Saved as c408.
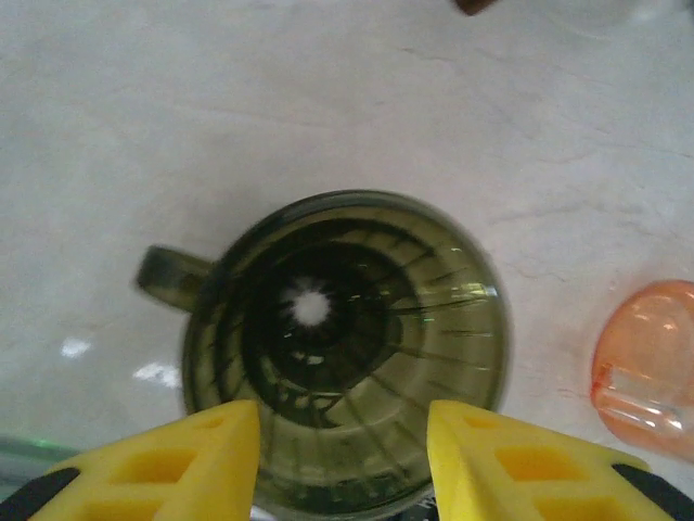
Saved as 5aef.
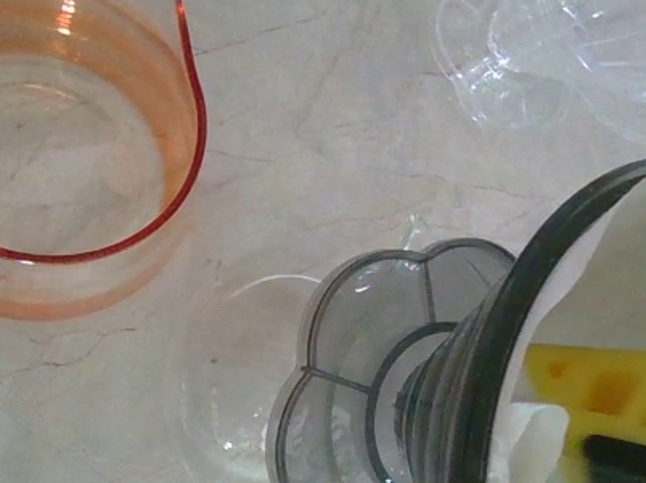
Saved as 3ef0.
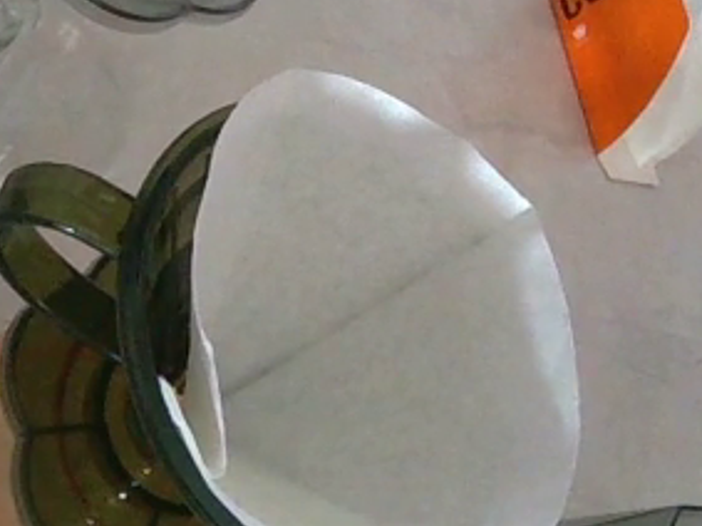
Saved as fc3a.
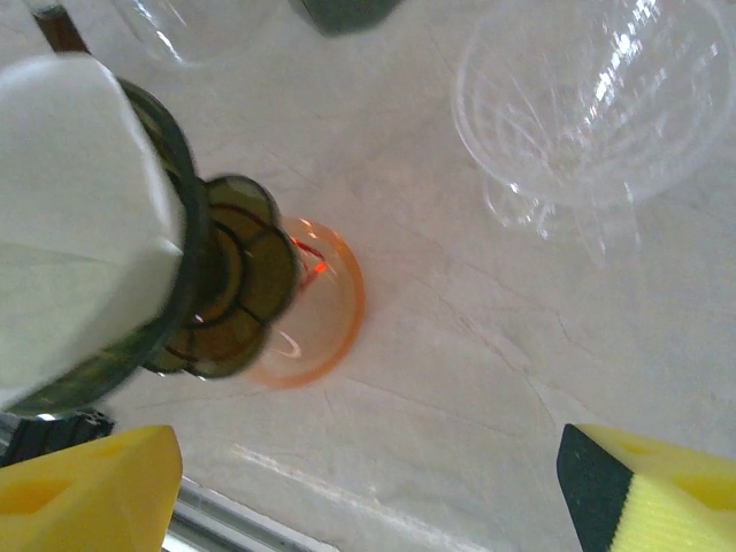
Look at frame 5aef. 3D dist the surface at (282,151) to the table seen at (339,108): 3.6 cm.
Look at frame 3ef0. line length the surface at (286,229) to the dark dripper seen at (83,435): 6.9 cm.
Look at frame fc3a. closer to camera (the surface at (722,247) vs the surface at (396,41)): The surface at (722,247).
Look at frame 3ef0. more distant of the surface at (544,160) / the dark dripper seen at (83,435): The surface at (544,160).
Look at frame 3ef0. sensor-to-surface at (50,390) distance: 22.6 cm.
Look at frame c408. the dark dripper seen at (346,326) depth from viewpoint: 20.4 cm.
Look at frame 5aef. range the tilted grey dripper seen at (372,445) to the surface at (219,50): 18.1 cm.
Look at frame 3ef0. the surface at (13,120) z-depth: 35.2 cm.
